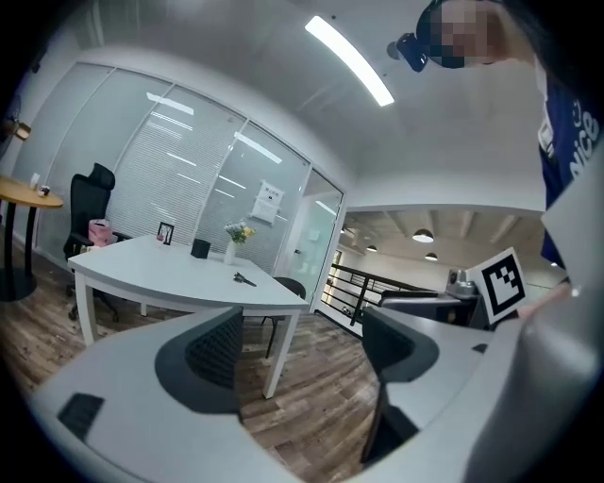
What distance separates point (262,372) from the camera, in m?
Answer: Around 0.852 meters.
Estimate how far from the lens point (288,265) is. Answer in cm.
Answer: Close to 213.5 centimeters.
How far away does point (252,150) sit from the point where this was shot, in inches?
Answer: 59.9 inches from the camera.
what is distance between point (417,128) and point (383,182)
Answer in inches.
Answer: approx 46.7 inches
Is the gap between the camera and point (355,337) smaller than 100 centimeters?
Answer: No.
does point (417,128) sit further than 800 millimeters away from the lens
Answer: Yes.
